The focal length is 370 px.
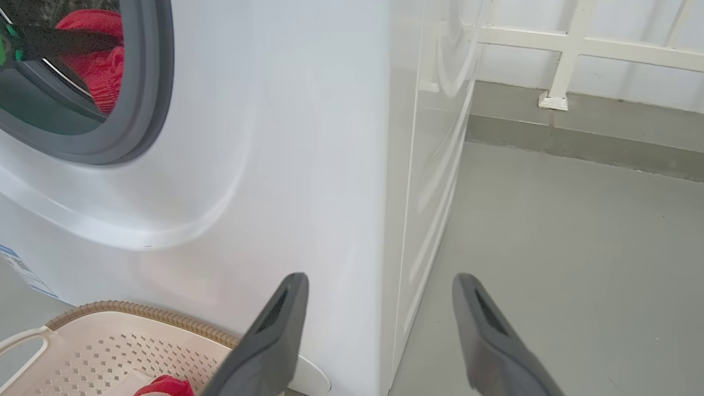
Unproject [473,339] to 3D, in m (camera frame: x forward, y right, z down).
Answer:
(0.080, 0.027, 0.032)

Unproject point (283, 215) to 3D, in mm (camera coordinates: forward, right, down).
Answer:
(226, -42, 11)

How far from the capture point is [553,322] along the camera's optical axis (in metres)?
0.503

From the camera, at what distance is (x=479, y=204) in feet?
2.353

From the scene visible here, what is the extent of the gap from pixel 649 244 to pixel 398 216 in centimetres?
64.5

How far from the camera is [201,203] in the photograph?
28.2cm

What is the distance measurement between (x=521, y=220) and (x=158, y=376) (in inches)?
24.75

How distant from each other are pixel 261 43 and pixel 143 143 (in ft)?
0.498

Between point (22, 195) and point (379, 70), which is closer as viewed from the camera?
point (379, 70)

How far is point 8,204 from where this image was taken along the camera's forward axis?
0.386 metres

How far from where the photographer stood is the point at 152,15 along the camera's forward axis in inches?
7.83

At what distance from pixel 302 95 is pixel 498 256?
533mm

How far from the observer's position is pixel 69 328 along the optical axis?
386mm

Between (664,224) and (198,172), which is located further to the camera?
(664,224)

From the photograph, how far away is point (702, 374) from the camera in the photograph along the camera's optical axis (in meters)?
0.428

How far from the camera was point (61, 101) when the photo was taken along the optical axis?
37.3 centimetres

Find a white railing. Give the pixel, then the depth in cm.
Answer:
(635,51), 77.3 cm

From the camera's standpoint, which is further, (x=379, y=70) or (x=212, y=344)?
(x=212, y=344)
